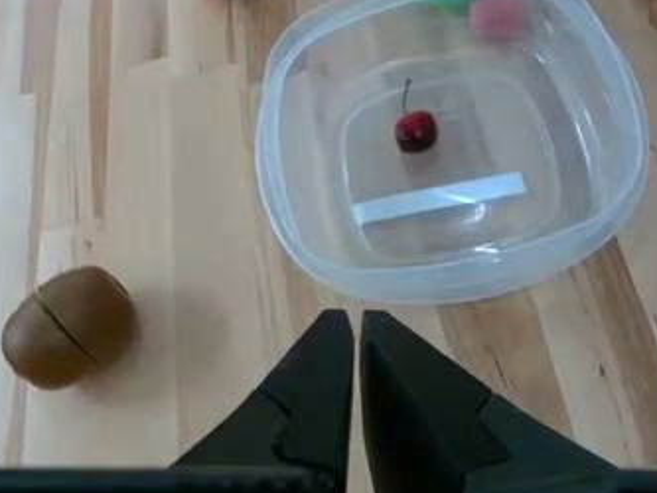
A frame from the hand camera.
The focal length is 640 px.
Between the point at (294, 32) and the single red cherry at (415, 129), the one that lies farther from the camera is the point at (294, 32).
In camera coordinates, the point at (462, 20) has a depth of 37.9 cm.
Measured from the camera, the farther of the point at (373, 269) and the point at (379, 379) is the point at (373, 269).
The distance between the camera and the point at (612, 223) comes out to 28.5 cm.
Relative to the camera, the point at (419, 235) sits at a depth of 32.8 cm.
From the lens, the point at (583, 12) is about 34.5 cm away.
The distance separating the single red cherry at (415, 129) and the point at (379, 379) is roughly 26.7 cm.
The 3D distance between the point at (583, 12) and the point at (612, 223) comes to 13.1 cm.
